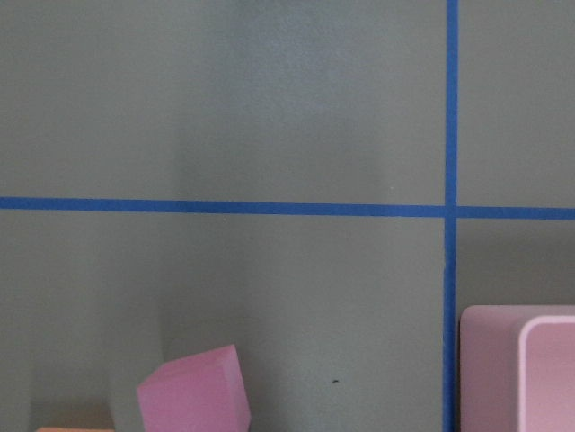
depth of the spot at pixel column 469, row 15 (m) = 0.358
distance from camera to the spot at pixel column 69, row 186 (m) = 0.345
the spot at pixel column 74, row 323 to the spot at pixel column 10, row 216 dist (m) = 0.104
